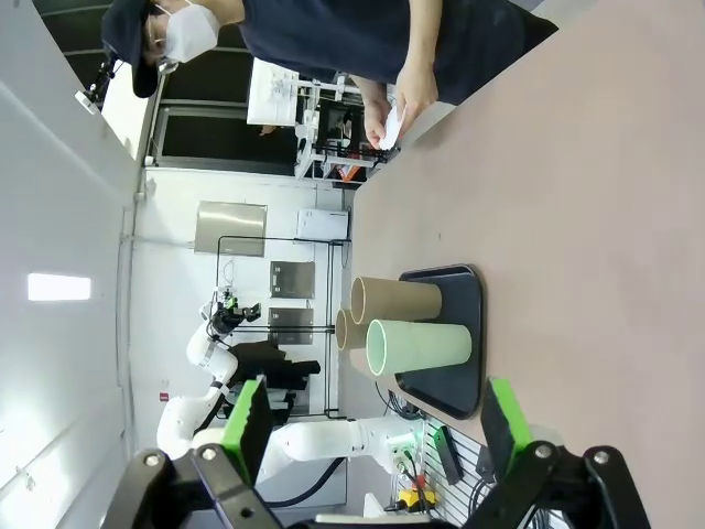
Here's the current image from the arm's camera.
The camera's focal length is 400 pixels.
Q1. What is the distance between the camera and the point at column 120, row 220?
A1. 382.2 centimeters.

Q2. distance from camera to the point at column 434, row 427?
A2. 101.9 centimeters.

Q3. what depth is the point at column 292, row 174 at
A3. Roughly 468.4 centimeters.

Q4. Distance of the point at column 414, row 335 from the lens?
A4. 59.6 centimeters.

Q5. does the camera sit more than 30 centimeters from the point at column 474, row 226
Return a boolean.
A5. True

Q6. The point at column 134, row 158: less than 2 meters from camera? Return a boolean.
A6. False

